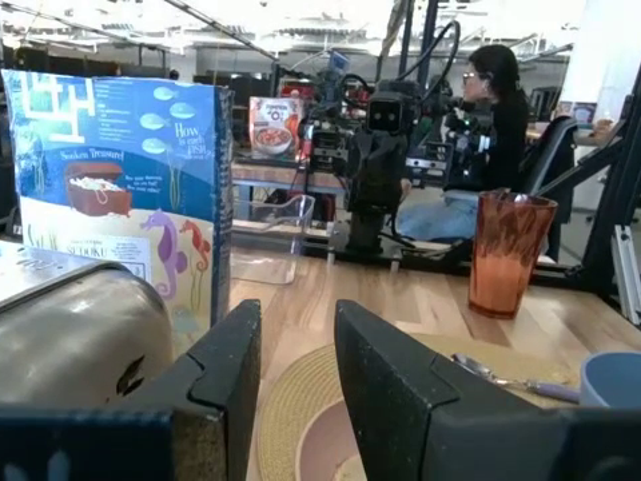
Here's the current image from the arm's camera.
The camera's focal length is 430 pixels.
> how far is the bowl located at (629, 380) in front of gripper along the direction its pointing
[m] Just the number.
0.202
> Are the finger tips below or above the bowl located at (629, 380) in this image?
above
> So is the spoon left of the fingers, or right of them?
right
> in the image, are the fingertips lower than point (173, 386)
no
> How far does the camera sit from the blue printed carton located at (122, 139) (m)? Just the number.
0.370
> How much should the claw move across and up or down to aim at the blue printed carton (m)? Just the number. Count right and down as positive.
[-0.132, -0.013]
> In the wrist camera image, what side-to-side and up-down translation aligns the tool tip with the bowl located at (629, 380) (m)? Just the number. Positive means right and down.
[+0.295, +0.174]
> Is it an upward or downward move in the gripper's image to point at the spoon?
down
